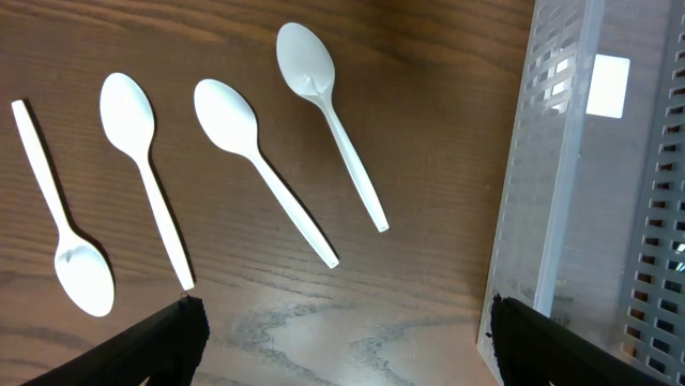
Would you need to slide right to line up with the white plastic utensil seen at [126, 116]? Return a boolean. False
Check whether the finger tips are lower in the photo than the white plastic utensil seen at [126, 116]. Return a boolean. True.
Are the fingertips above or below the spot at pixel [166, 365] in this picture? In the picture, the fingertips are above the spot at pixel [166, 365].
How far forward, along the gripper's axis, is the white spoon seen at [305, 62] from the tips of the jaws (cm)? Something like 20.0 cm.
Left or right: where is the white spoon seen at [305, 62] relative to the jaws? From what I can see, left.
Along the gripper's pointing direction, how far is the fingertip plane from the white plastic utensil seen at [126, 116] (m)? The white plastic utensil seen at [126, 116]: 0.182 m.
